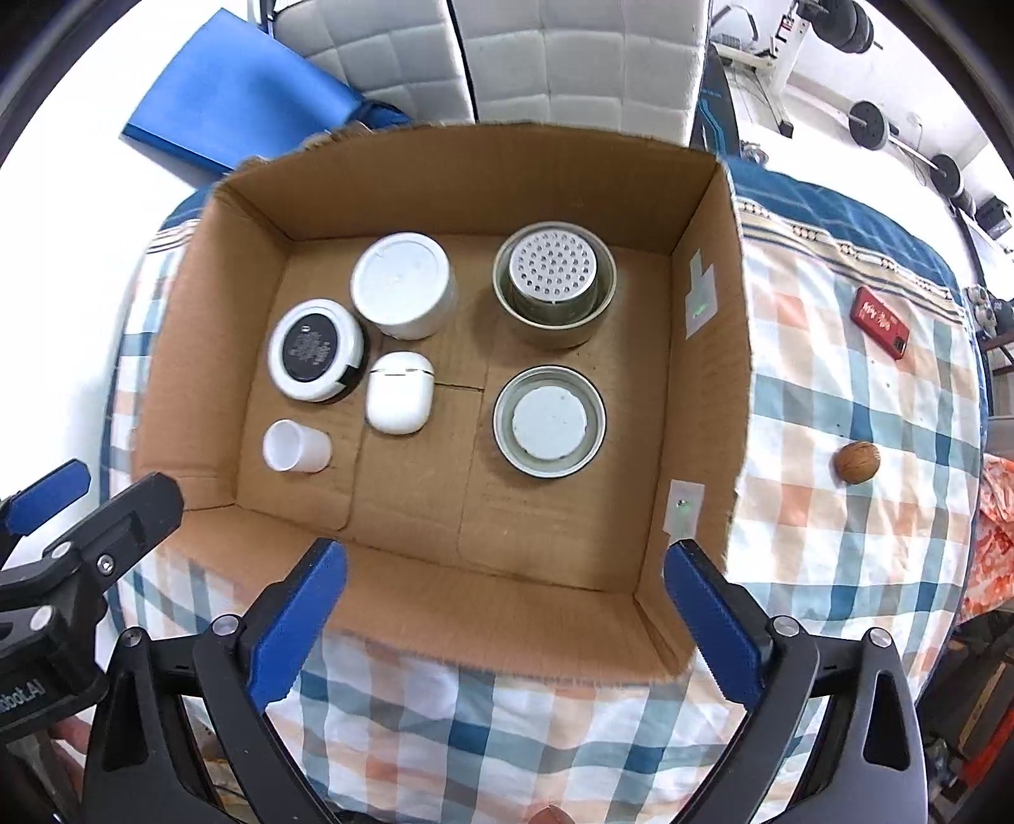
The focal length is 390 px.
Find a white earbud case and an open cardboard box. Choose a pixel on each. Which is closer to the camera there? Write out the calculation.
White earbud case: pixel (400, 392), depth ≈ 24.2 cm
Open cardboard box: pixel (191, 381), depth ≈ 21.1 cm
Depths: 21.1 < 24.2
Closer to the camera: open cardboard box
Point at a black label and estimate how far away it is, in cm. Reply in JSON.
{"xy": [315, 349], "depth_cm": 24.0}
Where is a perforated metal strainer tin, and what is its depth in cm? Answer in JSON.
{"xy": [555, 283], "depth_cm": 19.2}
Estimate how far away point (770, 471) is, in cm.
22.2
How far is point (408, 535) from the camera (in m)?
0.248
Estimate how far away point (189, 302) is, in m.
0.195
